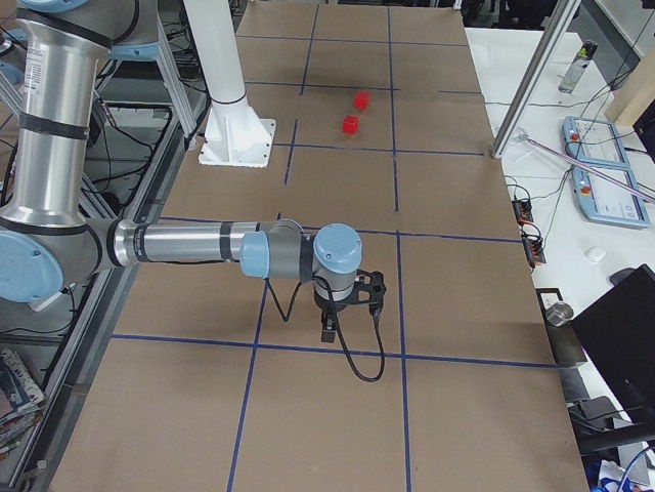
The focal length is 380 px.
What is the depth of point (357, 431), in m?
0.907
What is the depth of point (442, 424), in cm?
91.3
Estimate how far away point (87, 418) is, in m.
0.921
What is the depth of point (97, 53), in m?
0.562
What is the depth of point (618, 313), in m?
0.842
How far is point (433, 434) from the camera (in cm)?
90.2
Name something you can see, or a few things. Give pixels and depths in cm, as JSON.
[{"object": "stack of books", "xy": [22, 403], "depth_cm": 153.1}, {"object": "aluminium frame post", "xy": [562, 16], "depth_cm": 101.8}, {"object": "orange black connector box two", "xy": [532, 243], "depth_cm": 129.5}, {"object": "steel cup", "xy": [559, 314], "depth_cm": 108.9}, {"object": "clear water bottle", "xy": [576, 70], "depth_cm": 178.2}, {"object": "orange black connector box one", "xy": [522, 207], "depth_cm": 138.5}]
